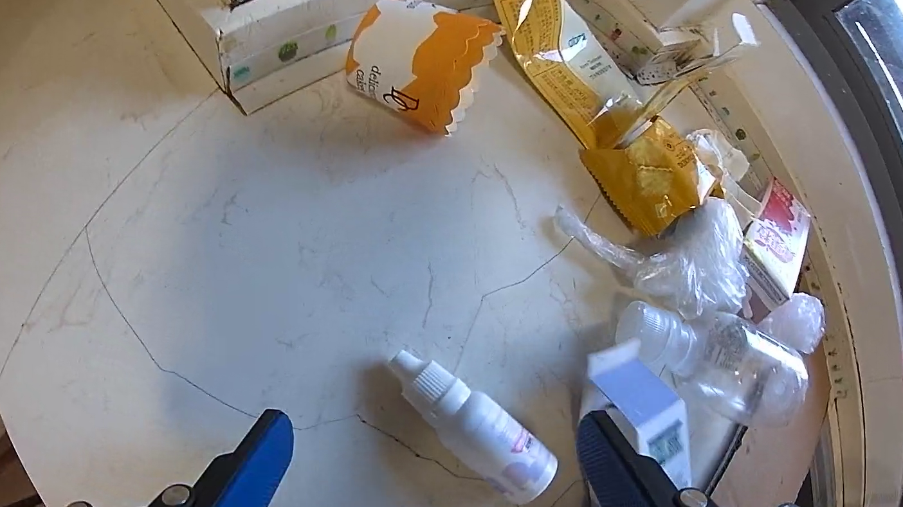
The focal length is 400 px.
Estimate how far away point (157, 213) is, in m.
0.134
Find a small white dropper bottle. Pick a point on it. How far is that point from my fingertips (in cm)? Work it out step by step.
Where the fingertips would meet: at (429, 412), depth ≈ 13.1 cm
Small white dropper bottle: at (478, 427), depth ≈ 13.0 cm
Forward = object depth - fingertip depth = 13.0 - 13.1 = -0.1 cm
Right of the fingertips ≈ 1.7 cm
Down from the fingertips ≈ 0.5 cm
Total distance = √(forward² + right² + down²) = √((-0.1)² + 1.7² + 0.5²) = 1.8 cm
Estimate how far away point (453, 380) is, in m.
0.139
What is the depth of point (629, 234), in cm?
19.6
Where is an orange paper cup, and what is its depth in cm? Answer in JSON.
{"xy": [420, 67], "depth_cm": 12.8}
